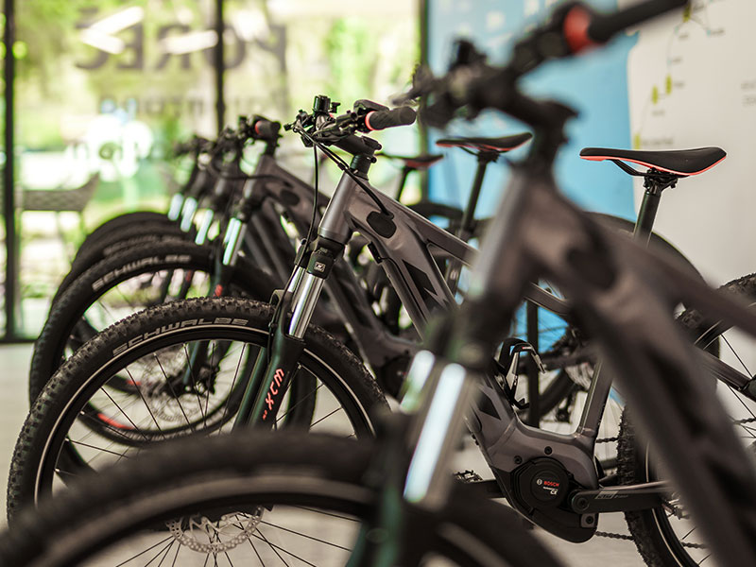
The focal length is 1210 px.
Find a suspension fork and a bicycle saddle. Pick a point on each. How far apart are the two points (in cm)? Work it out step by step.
Suspension fork: pixel (287, 335), depth ≈ 218.5 cm
Bicycle saddle: pixel (661, 159), depth ≈ 238.1 cm
Difference in the image plane ≈ 79.6 cm
Depth difference = 238.1 - 218.5 = 19.6 cm
Total distance = sqrt(difference in the image plane^2 + depth difference^2) = sqrt(79.6^2 + 19.6^2) = 82.0 cm
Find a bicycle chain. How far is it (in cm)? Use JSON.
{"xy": [632, 540], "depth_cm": 234.2}
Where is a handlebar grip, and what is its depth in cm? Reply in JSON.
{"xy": [389, 118], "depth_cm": 221.6}
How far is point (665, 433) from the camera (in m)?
1.503
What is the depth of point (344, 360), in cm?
224.1
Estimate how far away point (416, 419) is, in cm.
149.2
